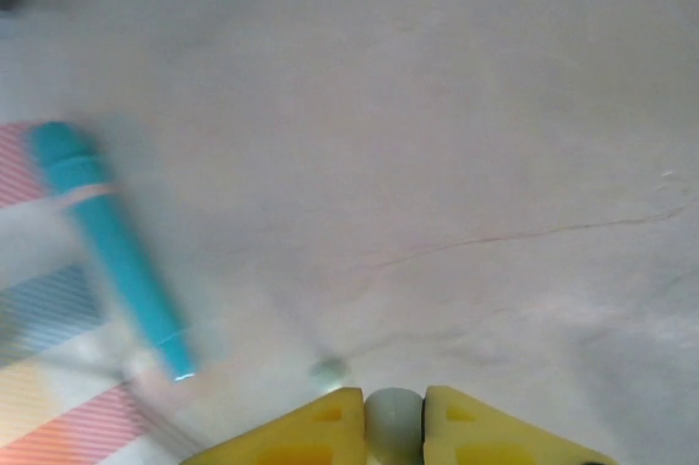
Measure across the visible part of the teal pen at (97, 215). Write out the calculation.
Physical size ≈ 23.2 cm
Edges: (49, 123), (182, 377)
Apparent size = √((182 − 49)² + (377 − 123)²) = 287 px
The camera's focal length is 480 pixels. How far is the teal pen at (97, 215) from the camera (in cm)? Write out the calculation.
Depth = focal length × physical size / apparent size = 480 × 23.2 / 287 = 38.8 cm
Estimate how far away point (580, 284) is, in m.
0.159
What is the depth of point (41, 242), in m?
0.563
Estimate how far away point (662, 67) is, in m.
0.123
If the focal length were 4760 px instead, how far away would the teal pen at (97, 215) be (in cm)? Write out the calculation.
Depth = focal length × physical size / apparent size = 4760 × 23.2 / 287 = 384.8 cm
